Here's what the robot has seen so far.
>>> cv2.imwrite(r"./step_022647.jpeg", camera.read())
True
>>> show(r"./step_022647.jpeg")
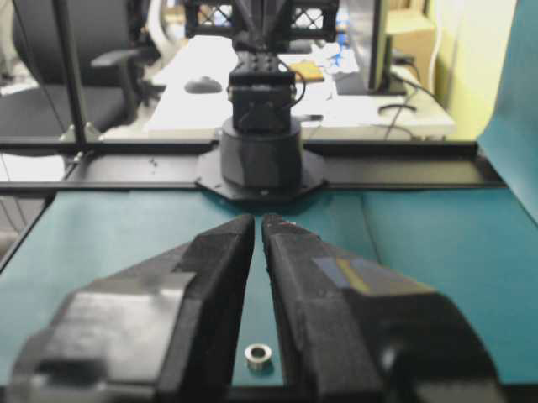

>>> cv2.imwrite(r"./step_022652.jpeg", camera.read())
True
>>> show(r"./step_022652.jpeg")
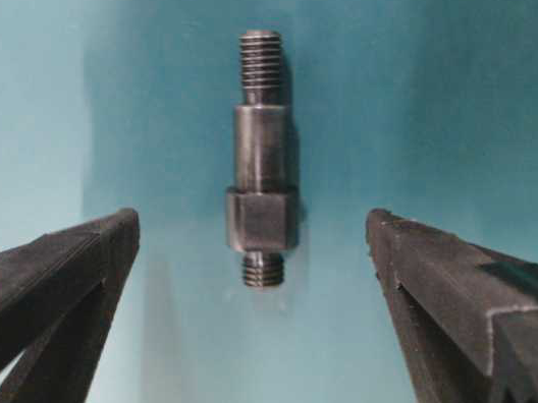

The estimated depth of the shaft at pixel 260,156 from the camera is 14 cm.
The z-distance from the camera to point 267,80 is 14 cm.
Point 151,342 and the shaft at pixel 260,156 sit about 6 cm from each other.
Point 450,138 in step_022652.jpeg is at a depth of 16 cm.
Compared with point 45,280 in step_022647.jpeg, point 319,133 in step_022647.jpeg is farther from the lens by 44 cm.
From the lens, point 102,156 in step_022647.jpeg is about 74 cm away.
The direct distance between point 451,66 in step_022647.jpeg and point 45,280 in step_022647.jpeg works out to 155 cm.
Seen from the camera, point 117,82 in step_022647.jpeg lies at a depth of 168 cm.
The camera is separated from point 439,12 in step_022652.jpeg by 15 cm.
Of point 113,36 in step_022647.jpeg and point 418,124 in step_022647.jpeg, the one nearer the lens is point 418,124 in step_022647.jpeg.
